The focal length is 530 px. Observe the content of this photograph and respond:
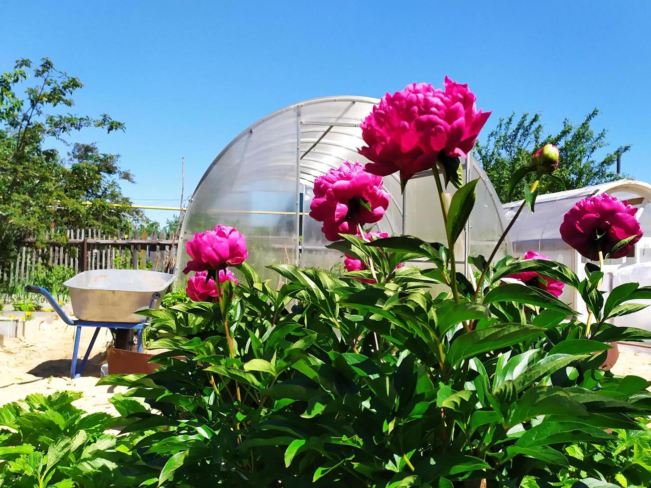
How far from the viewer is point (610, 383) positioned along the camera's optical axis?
0.82m

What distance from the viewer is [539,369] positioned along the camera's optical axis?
0.66 m

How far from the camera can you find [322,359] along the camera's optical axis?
0.94m

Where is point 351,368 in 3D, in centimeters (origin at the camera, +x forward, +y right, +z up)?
(78, 4, -18)

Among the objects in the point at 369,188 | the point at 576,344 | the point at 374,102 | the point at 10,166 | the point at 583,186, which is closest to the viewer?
the point at 576,344

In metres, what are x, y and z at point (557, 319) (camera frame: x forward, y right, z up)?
(0.78, 0.35, -0.11)

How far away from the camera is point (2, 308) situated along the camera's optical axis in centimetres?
806

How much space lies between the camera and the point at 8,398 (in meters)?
4.12

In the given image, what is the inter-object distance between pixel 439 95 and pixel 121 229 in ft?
48.3

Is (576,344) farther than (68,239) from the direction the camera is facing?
No

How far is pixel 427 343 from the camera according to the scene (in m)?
0.69

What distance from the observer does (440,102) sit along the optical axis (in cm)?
64

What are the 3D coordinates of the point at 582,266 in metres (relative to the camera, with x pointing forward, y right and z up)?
(8.86, 4.38, -0.38)

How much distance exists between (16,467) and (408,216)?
7.30 metres

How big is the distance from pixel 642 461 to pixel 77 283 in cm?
533

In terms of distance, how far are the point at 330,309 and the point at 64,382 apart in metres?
4.43

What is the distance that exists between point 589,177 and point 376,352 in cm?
1825

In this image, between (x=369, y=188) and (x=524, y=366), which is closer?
(x=524, y=366)

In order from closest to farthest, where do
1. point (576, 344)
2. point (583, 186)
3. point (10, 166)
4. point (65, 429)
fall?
point (576, 344) → point (65, 429) → point (10, 166) → point (583, 186)

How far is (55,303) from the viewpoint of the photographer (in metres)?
4.87

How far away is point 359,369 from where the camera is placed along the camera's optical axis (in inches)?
28.9

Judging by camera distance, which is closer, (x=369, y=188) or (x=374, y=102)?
(x=369, y=188)

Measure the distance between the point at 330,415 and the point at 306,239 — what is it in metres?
7.04
